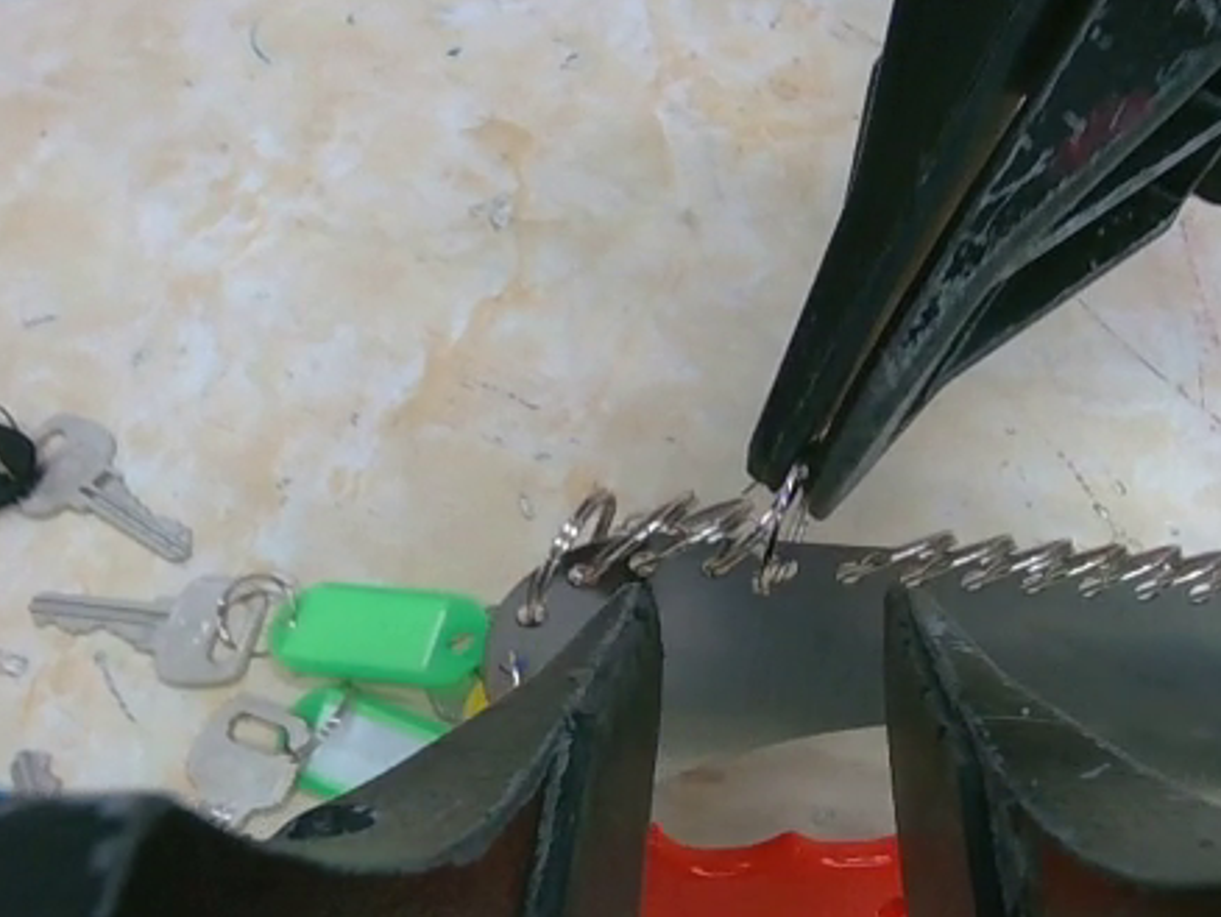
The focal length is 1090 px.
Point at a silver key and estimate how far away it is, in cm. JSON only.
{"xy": [79, 478], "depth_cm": 25.4}
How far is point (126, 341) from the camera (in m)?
0.27
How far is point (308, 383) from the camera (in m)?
0.27
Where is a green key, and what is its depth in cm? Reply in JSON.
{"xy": [352, 631], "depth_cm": 23.3}
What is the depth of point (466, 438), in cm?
26.0
